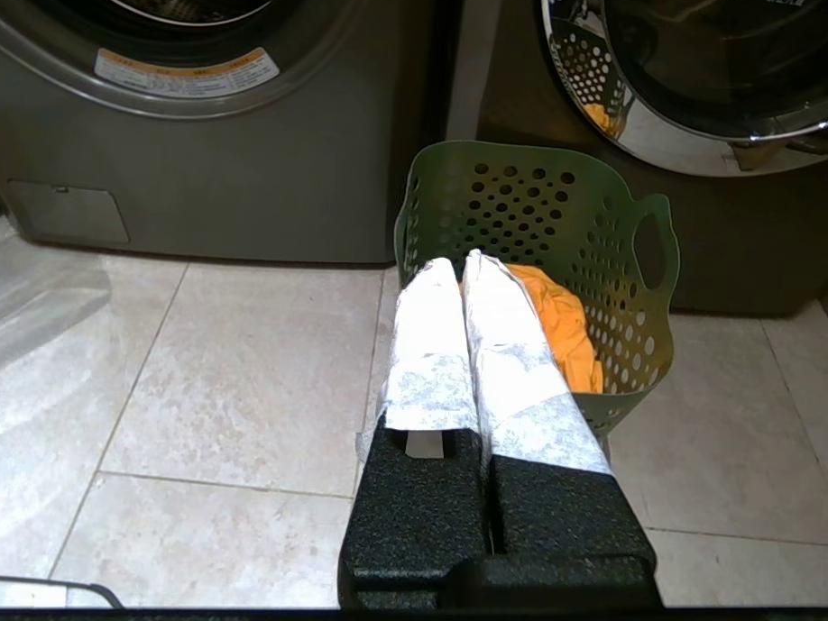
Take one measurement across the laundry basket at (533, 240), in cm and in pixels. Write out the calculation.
True span ~ 38.4 cm
Edge pixels: (419, 152), (672, 348)
Span in the image = sqrt((672 - 419)**2 + (348 - 152)**2) = 320 px
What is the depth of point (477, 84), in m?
0.752
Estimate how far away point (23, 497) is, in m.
0.724
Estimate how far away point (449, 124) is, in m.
0.809
